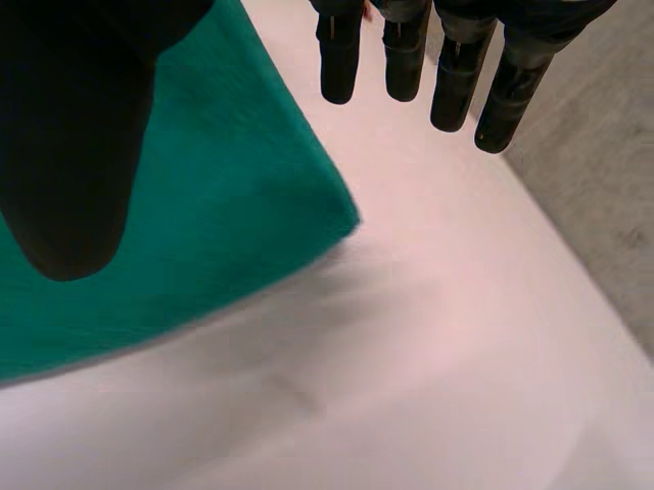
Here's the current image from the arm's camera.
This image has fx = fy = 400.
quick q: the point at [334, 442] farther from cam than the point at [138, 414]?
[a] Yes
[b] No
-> a
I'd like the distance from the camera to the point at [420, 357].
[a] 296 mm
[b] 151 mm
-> a
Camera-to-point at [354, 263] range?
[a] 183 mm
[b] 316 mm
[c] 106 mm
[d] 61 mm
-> b
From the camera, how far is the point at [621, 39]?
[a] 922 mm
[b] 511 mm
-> b
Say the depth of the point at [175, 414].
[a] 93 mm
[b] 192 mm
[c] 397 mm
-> b
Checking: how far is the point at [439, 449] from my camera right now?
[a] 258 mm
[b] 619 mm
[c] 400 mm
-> a
